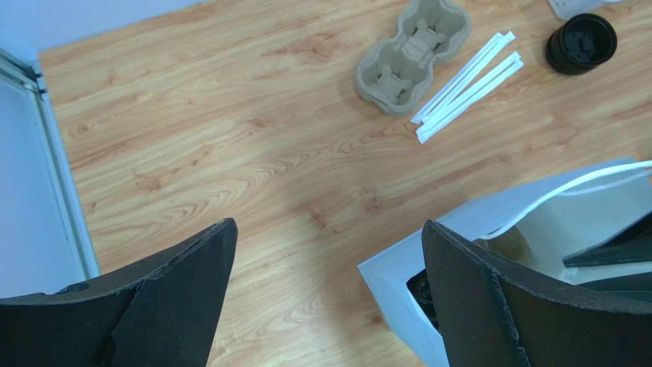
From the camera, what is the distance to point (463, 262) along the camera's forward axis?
0.336ft

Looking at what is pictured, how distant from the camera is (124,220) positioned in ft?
1.615

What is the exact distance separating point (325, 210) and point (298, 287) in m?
0.121

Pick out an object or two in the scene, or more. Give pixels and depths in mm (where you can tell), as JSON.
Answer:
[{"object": "bag", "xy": [490, 218]}, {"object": "empty cardboard cup carrier", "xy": [413, 45], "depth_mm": 503}]

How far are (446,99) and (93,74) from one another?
1.901ft

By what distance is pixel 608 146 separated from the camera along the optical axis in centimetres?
55.5

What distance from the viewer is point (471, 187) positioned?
20.85 inches

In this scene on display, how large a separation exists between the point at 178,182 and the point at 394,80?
377 mm

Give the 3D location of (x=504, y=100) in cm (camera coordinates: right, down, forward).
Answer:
(29.7, -14.8, 56.0)

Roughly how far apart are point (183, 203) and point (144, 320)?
46.1 centimetres

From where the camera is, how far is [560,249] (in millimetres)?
393

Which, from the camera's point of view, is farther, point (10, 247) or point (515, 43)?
point (515, 43)

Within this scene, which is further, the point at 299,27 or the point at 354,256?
the point at 299,27

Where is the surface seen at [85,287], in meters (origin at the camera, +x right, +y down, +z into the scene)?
(-0.056, 0.023, 0.075)

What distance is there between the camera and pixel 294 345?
47.3 cm

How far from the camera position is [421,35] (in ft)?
1.815

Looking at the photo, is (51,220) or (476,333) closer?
(476,333)

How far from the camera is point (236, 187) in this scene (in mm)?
510
